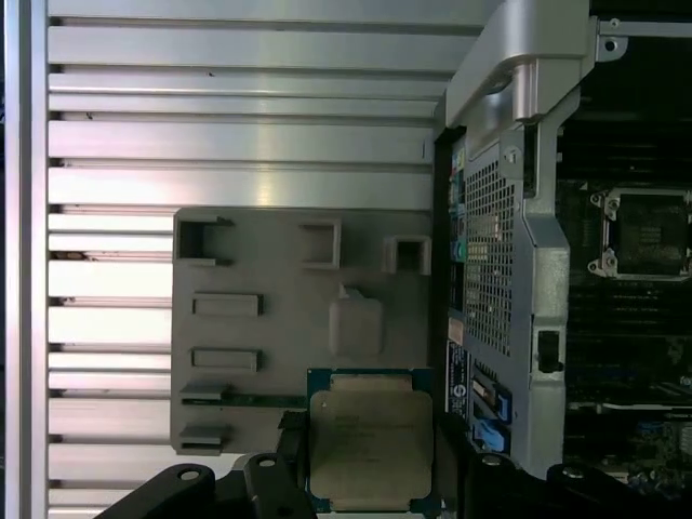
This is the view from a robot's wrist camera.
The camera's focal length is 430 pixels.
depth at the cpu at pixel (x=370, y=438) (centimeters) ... 14.3
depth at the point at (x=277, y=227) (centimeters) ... 35.8
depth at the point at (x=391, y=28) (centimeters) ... 36.2
